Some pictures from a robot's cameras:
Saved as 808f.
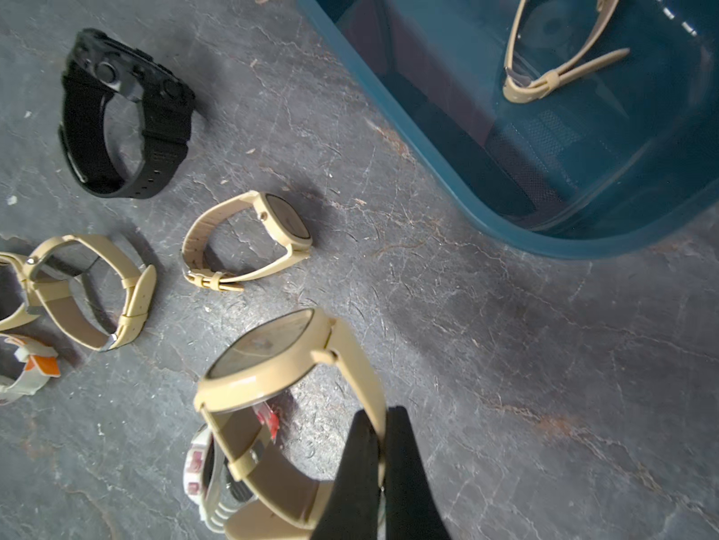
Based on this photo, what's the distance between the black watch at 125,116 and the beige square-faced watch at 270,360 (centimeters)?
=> ~23.0 centimeters
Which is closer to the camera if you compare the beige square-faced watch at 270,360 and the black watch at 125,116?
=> the beige square-faced watch
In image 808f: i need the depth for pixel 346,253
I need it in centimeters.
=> ~17.8 centimeters
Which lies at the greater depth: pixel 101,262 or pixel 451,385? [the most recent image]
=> pixel 101,262
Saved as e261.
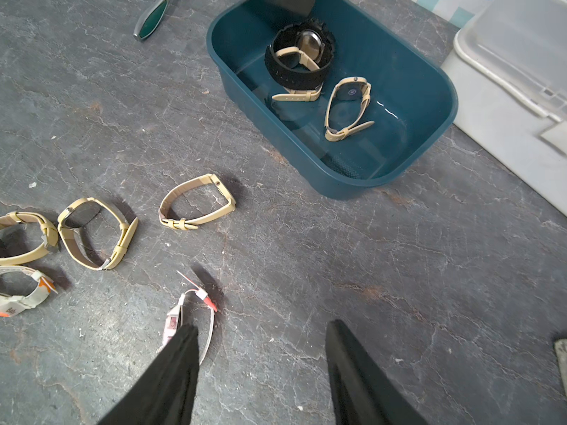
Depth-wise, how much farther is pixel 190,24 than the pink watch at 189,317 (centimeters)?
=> ~11.8 centimeters
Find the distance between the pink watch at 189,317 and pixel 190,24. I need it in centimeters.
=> ~37.5 centimeters
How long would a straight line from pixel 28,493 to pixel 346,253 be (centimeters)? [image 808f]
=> ~25.9 centimeters
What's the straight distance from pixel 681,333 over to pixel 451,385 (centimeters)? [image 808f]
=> ~11.5 centimeters
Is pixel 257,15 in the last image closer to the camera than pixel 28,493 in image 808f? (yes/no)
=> no
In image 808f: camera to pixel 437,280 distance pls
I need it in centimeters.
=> ~16.6 centimeters
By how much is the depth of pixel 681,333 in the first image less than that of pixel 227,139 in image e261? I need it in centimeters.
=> 14.2 centimeters
